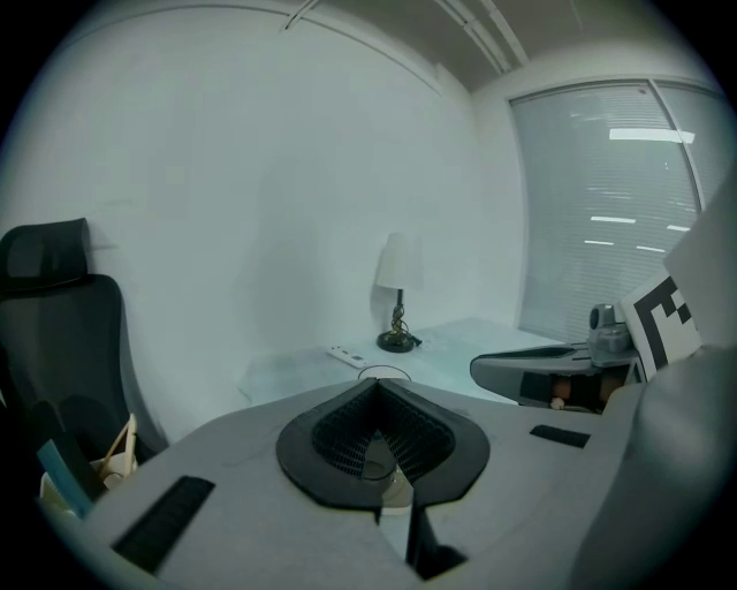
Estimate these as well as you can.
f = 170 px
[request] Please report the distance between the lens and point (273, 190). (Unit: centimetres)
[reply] 38.2 centimetres
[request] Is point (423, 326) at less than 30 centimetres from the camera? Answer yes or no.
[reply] no
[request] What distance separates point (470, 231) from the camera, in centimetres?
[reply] 89.1 centimetres
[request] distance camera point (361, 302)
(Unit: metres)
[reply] 0.583 metres
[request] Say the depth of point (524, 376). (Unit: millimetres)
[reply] 89 millimetres
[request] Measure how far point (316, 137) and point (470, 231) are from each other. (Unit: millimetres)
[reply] 886 millimetres
